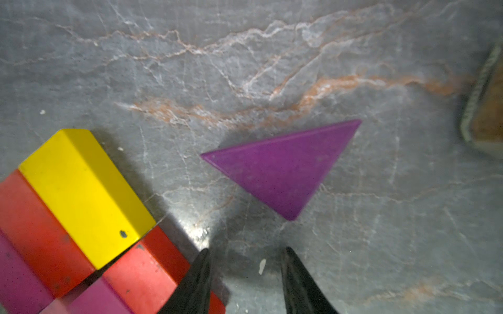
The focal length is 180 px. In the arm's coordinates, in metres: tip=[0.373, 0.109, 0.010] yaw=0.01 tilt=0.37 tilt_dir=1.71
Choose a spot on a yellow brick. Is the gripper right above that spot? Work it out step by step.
Yellow brick: at (70, 171)
Going straight down, the gripper lands at: (247, 253)
Gap right in the picture ≈ -0.084 m
Gap up in the picture ≈ 0.045 m
Picture right, in the arm's axes = (cos(yaw), sin(yaw)) = (cos(0.01), sin(0.01)) = (1.000, 0.010)
Picture up, in the arm's axes = (-sin(yaw), cos(yaw)) = (-0.010, 1.000)
Move = gap right × picture right + gap up × picture up = -0.084 × (1.000, 0.010) + 0.045 × (-0.010, 1.000) = (-0.084, 0.044) m
New position = tip + move = (0.373, 0.109) + (-0.084, 0.044) = (0.289, 0.153) m
Length of the move = √((-0.084)² + 0.044²) = 0.095 m
Lined up (within 0.02 m)? 0.095 ≥ 0.02, so no
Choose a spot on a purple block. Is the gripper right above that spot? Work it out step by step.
Purple block: at (98, 300)
Going straight down, the gripper lands at: (247, 253)
Gap right in the picture ≈ -0.076 m
Gap up in the picture ≈ -0.018 m
Picture right, in the arm's axes = (cos(yaw), sin(yaw)) = (cos(0.01), sin(0.01)) = (1.000, 0.010)
Picture up, in the arm's axes = (-sin(yaw), cos(yaw)) = (-0.010, 1.000)
Move = gap right × picture right + gap up × picture up = -0.076 × (1.000, 0.010) + (-0.018) × (-0.010, 1.000) = (-0.076, -0.019) m
New position = tip + move = (0.373, 0.109) + (-0.076, -0.019) = (0.297, 0.090) m
Length of the move = √((-0.076)² + (-0.019)²) = 0.078 m
Lined up (within 0.02 m)? 0.078 ≥ 0.02, so no
